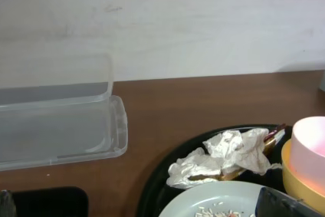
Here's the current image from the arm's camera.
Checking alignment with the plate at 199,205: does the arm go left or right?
right
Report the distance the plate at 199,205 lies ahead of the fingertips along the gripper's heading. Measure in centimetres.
approx. 13.1 cm
